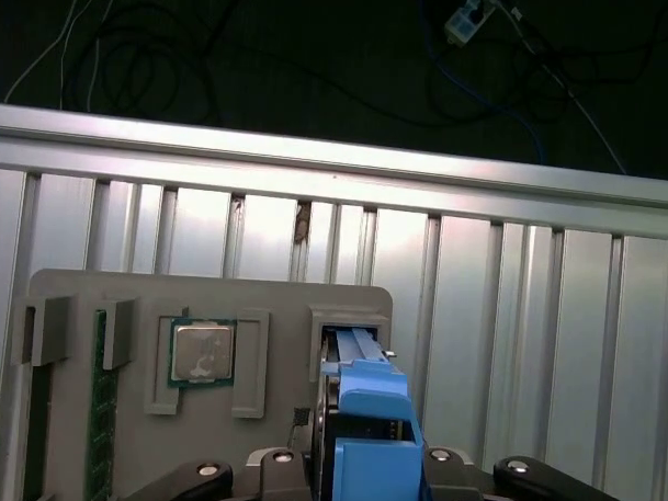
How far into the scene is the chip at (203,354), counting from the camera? Roughly 237 millimetres
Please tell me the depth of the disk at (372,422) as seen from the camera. Roughly 113 millimetres
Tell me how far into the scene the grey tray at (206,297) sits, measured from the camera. Roughly 243 millimetres
